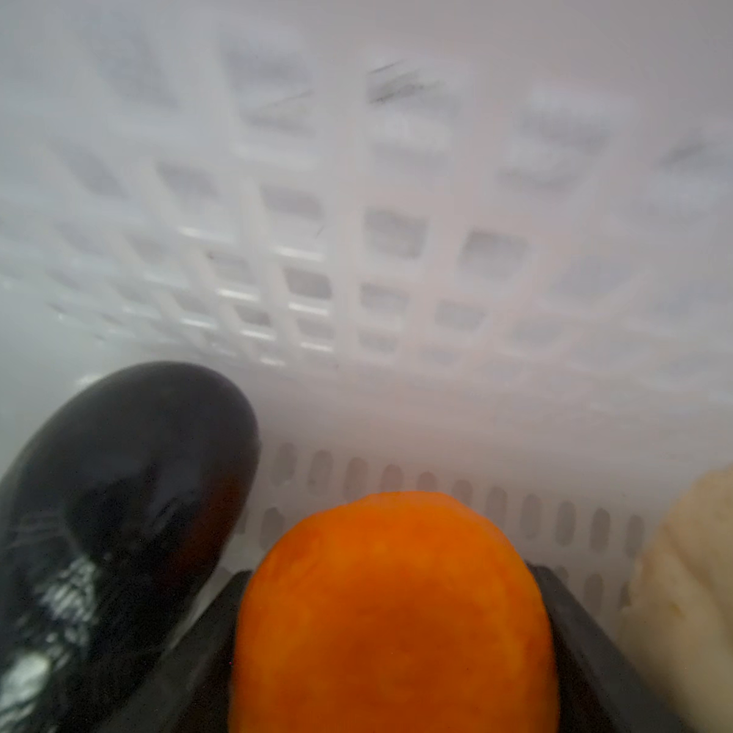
[request] Compared with the spot now at the image centre, does the white basket @ (523, 240) slip out of the picture earlier or later when the camera turns right?
[reply] Later.
[request] If the white basket @ (523, 240) were pushed a little toward the right edge of the frame, would it get farther from the centre?
[reply] Yes.
